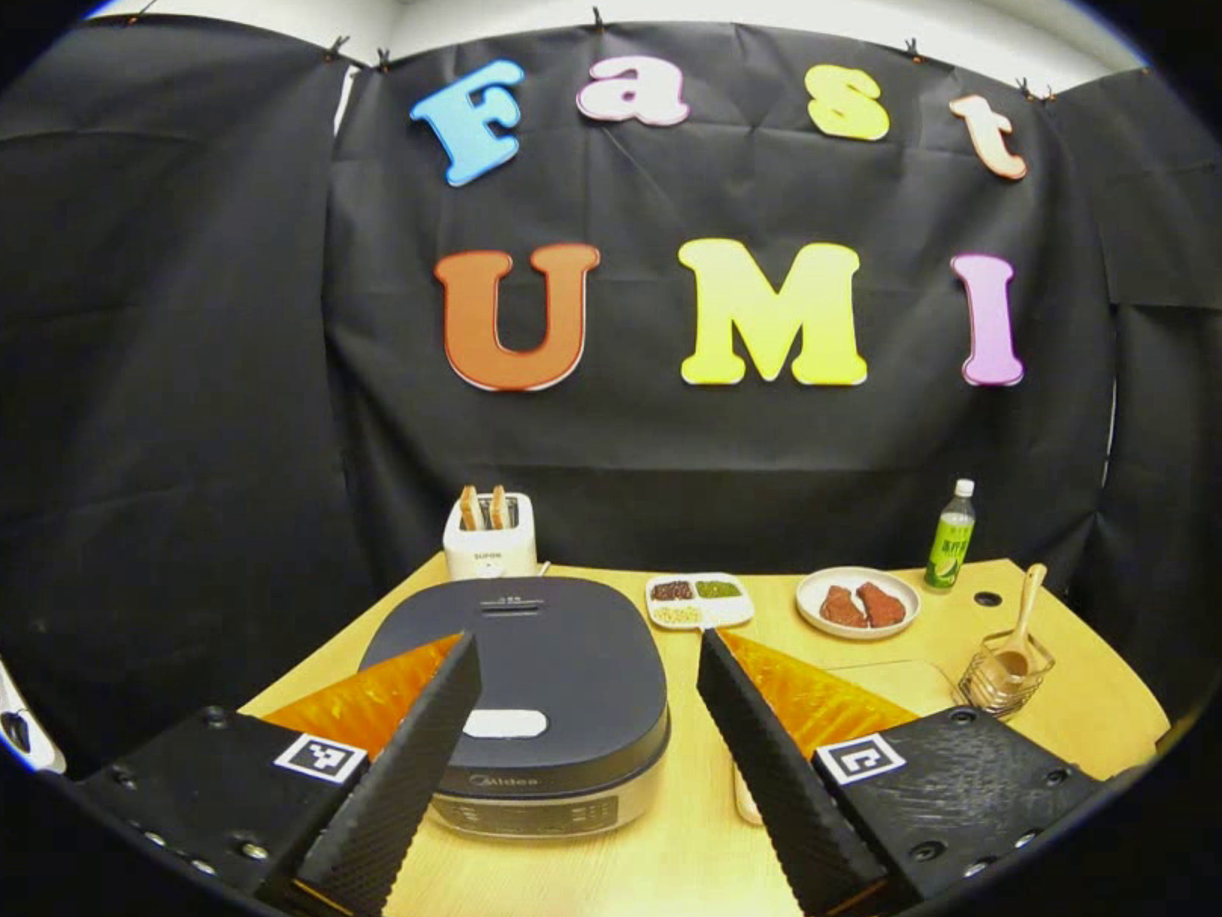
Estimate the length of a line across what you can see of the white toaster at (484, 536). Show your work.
Physical span ~ 11.2 cm
Endpoints: (444, 539), (535, 533)
Span in pixels = sqrt((535 - 444)**2 + (539 - 533)**2) = 91 px
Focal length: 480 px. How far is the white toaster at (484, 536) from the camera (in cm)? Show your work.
Distance from the camera = focal length * physical span / span in pixels = 480 * 11.2 / 91 = 59.1 cm
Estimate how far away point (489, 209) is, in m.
0.818
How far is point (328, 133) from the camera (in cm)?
71.8
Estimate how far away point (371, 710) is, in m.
0.087
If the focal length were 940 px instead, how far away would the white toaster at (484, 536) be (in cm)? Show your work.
Distance from the camera = focal length * physical span / span in pixels = 940 * 11.2 / 91 = 115.7 cm
